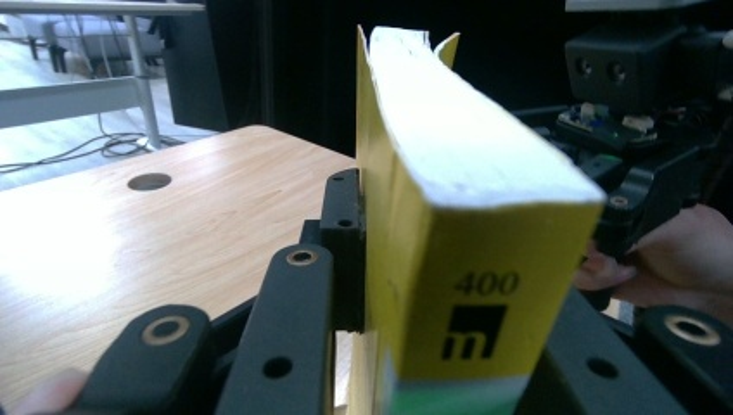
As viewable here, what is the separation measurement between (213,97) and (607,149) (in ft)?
6.378

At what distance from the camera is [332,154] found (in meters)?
0.595

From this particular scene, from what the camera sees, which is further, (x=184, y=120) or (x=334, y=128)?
(x=184, y=120)

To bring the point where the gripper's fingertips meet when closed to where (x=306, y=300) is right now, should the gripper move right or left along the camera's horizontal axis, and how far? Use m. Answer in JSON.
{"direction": "left", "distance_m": 0.020}

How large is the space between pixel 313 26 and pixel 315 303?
1604 millimetres

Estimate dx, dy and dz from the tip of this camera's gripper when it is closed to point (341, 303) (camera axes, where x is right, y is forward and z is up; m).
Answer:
(-0.016, -0.024, -0.020)

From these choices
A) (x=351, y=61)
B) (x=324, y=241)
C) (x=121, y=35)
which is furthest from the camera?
(x=121, y=35)

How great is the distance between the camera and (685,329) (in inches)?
2.38

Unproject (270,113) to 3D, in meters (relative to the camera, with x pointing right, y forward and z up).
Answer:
(-0.419, 1.639, 0.413)

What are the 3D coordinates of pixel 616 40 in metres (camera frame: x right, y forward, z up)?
(0.105, 0.157, 0.070)

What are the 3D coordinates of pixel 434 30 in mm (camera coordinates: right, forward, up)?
(222, 1215, 576)

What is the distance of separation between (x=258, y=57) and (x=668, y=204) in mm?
1692

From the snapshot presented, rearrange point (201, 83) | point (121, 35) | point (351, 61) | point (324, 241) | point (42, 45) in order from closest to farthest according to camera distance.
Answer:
point (324, 241) → point (351, 61) → point (201, 83) → point (121, 35) → point (42, 45)

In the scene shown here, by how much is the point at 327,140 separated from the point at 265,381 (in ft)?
5.557

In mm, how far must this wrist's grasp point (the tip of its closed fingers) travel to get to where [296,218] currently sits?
327

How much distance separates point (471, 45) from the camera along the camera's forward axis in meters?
1.163

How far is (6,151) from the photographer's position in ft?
6.269

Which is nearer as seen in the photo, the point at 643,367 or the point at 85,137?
the point at 643,367

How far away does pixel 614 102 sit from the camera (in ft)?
0.545

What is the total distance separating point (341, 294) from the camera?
0.285ft

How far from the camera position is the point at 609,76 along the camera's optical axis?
163mm

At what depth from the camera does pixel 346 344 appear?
283 millimetres

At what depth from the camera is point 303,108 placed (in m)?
1.682

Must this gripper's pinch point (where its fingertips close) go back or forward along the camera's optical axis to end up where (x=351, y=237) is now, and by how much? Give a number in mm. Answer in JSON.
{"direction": "back", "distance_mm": 26}

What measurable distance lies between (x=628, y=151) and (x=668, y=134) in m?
0.019

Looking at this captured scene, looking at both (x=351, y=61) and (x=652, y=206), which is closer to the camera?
(x=652, y=206)

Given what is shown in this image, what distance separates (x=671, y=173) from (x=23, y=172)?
7.791 feet
